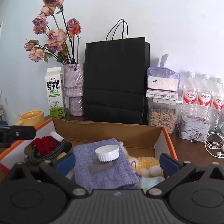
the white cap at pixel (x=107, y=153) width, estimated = 1.5 inches.
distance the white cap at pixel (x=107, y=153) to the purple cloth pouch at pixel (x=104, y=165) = 0.8 inches.
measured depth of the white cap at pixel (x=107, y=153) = 8.1 inches.
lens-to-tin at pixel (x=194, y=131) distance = 14.8 inches.
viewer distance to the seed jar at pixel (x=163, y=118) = 16.6 inches.
